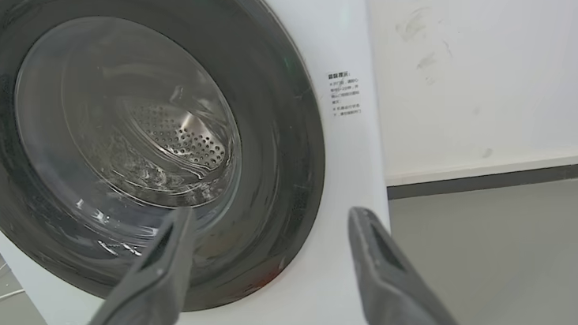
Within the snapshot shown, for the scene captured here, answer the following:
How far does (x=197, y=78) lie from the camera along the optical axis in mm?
467

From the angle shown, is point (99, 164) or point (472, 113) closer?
point (99, 164)

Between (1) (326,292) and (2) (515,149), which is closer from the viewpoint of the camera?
(1) (326,292)

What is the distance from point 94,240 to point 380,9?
770 mm

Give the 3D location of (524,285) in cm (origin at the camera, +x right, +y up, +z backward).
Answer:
(46.3, -24.2, -77.3)

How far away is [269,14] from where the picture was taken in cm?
36.5

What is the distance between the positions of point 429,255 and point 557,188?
41.5 centimetres

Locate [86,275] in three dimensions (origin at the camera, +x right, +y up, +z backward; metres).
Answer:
(-0.302, -0.168, -0.549)

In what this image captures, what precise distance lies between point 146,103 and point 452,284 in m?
0.691

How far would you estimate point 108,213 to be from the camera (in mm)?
581

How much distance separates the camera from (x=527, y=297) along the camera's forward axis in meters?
0.742

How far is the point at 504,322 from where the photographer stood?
703mm

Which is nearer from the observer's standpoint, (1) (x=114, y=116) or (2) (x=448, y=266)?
(1) (x=114, y=116)

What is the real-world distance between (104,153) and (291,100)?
1.065 ft

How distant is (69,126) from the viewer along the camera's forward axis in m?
0.534

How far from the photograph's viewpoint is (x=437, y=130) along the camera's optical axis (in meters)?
1.046

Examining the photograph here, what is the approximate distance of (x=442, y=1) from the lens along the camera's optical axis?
0.917m

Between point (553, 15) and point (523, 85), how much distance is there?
157mm

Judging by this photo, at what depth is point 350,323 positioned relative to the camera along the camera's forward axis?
22.45 inches

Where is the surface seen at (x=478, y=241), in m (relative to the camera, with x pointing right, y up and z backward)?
(0.435, -0.184, -0.912)

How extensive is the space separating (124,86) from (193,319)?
0.373 m

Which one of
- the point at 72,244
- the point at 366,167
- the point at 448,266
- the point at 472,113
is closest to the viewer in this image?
the point at 366,167

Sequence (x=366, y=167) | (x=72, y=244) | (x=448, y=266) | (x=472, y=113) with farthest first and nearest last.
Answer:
(x=472, y=113), (x=448, y=266), (x=72, y=244), (x=366, y=167)
